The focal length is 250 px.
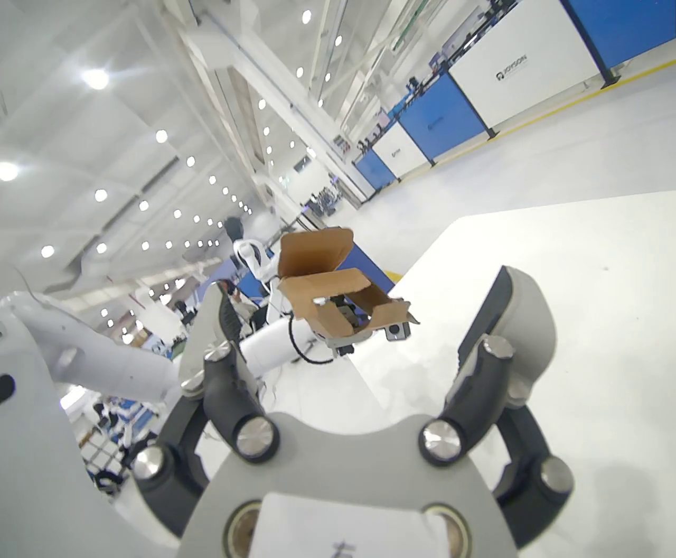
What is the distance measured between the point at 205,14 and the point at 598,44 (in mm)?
4023

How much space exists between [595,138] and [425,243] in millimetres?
1467

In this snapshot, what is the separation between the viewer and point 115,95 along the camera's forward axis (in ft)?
9.485

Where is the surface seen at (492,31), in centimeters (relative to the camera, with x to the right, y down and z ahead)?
(155.9, -249.8, 259.2)

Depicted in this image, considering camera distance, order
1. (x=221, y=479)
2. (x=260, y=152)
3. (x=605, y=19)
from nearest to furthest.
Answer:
(x=221, y=479), (x=605, y=19), (x=260, y=152)

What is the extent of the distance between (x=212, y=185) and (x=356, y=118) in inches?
146.48

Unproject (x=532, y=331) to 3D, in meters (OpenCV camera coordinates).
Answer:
(0.060, 0.022, 0.081)

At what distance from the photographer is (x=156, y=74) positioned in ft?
10.194

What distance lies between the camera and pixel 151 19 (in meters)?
2.509

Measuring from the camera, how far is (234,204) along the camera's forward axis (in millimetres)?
5868

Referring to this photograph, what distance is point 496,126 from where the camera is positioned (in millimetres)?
3536

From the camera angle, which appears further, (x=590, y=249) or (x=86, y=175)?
(x=86, y=175)

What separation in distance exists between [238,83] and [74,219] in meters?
3.434

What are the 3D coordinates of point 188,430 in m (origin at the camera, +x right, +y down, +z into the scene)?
(-0.048, 0.051, 0.072)

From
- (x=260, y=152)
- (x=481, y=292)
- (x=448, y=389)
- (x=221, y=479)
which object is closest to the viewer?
(x=221, y=479)

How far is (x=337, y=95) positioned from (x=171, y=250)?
5318 mm

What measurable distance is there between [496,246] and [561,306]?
0.258 meters

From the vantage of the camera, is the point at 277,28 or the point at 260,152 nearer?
the point at 277,28

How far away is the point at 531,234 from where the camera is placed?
56.7 cm

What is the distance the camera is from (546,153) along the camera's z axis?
7.043ft

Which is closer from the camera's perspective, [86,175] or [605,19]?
[605,19]

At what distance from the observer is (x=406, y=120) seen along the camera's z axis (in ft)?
14.327

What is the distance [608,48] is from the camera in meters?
2.010
